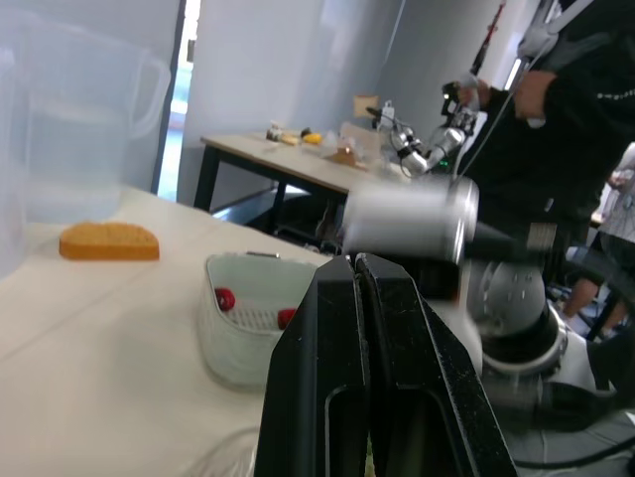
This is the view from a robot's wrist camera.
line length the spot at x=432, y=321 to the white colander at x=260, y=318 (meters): 0.396
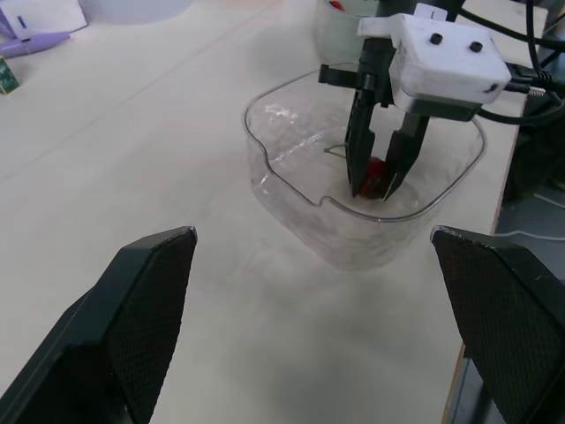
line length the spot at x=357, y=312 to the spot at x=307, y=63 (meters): 0.327
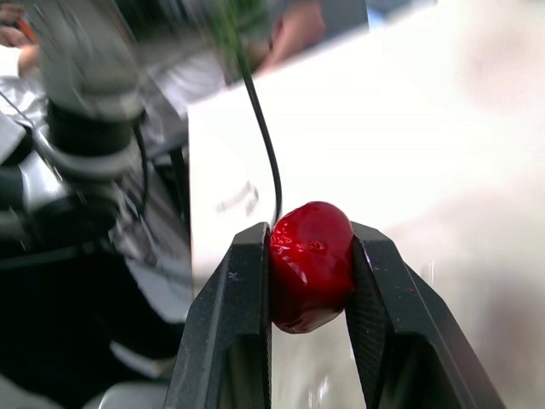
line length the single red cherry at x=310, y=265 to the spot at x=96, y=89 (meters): 0.184
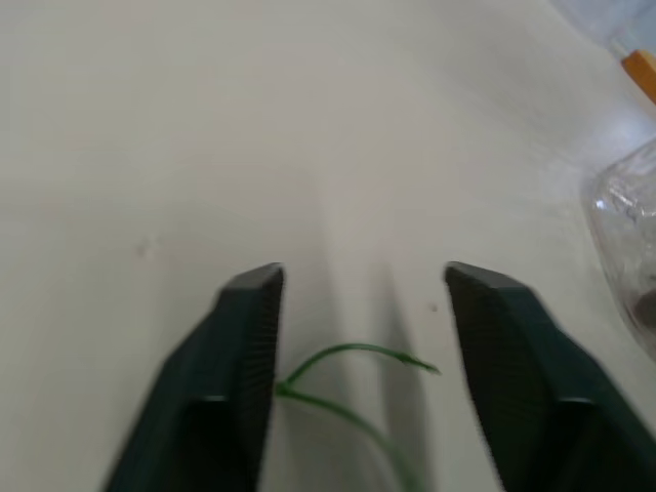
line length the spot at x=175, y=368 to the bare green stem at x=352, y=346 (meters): 0.061
